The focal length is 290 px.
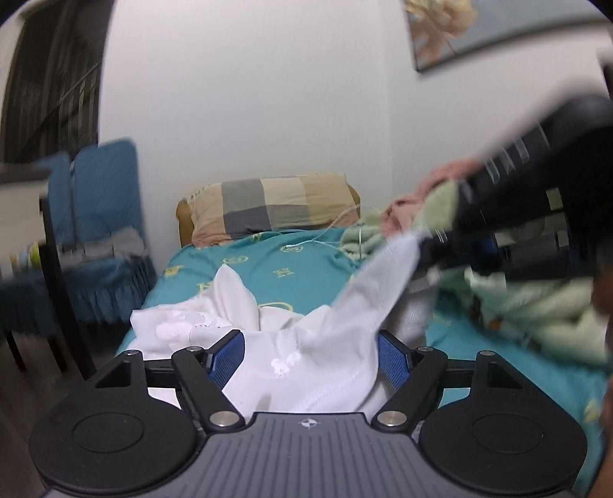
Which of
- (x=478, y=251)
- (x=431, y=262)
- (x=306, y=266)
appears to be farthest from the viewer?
(x=306, y=266)

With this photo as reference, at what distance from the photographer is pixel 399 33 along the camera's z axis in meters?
1.094

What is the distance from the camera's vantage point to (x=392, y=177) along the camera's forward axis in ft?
5.004

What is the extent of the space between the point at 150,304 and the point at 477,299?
0.666m

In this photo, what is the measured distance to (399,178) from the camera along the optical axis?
146.9 centimetres

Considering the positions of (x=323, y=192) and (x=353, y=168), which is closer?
(x=323, y=192)

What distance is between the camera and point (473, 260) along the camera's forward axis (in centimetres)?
12.2

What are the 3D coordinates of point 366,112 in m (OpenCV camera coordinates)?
(0.311, -0.847, 1.384)

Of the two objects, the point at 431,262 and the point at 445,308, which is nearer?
the point at 431,262

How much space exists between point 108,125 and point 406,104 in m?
1.542

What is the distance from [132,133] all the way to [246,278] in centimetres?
109.8

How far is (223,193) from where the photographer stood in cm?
113.4

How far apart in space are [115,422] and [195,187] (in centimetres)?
137.7

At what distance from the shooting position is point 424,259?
0.140 metres

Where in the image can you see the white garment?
(306, 345)

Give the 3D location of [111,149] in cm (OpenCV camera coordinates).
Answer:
(-97.1, -58.0, 106.6)

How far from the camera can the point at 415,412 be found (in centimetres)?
6.2

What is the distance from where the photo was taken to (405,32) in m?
1.051
